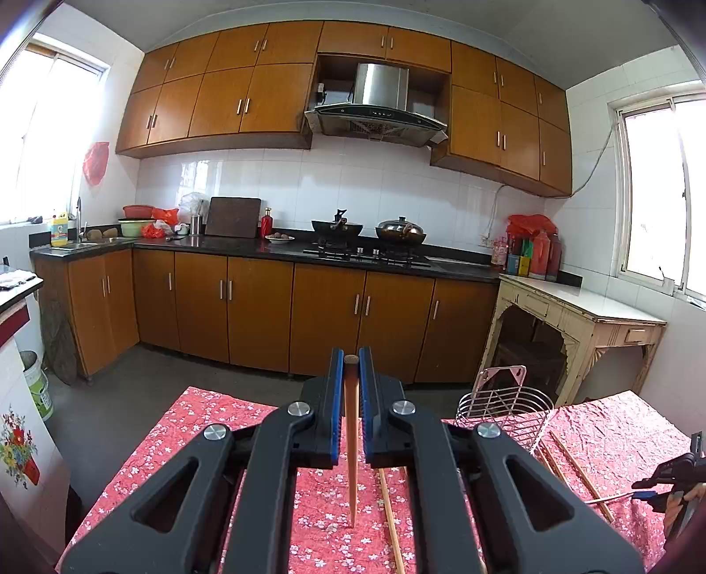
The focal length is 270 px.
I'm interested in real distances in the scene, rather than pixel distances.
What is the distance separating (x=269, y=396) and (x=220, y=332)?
48.1 centimetres

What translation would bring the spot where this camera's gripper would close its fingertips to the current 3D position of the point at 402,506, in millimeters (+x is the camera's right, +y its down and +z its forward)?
(63, 242, 127)

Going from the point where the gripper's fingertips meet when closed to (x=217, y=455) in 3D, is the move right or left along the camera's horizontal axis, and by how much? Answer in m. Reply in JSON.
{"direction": "left", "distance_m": 0.036}

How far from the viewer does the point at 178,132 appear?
135.8 centimetres

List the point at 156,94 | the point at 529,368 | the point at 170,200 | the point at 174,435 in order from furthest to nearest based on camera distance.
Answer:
the point at 170,200, the point at 156,94, the point at 529,368, the point at 174,435

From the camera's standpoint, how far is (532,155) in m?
1.446

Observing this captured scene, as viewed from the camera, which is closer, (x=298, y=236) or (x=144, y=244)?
(x=144, y=244)

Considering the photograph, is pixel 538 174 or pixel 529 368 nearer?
pixel 529 368

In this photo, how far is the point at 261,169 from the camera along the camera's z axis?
1.801 metres

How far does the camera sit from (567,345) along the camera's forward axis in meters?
0.784

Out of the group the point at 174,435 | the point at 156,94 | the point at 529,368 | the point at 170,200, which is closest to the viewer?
the point at 174,435

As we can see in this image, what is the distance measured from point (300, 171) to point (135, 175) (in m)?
1.580

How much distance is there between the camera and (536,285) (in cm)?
112.9

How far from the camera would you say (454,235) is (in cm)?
193.3

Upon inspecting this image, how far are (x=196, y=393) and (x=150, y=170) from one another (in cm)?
235.0

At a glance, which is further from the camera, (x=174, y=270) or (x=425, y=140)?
(x=425, y=140)

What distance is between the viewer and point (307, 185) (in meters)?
1.837

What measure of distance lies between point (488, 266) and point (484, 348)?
0.690m

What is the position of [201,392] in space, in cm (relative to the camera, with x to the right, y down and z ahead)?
(-27.5, 19.2, 41.7)

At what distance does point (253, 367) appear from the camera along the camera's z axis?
5.150 feet

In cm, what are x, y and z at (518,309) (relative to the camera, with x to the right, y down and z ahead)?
(100.0, 13.6, 142.1)

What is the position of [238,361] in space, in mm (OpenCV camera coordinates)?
(-692, 452, 1517)

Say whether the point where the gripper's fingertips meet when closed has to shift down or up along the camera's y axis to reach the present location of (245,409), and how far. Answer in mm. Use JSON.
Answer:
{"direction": "down", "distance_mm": 174}

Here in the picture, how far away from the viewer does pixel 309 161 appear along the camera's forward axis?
180.0cm

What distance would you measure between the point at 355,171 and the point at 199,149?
1.235 m

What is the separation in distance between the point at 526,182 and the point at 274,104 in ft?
5.989

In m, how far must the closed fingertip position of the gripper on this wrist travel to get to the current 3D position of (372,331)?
1.371
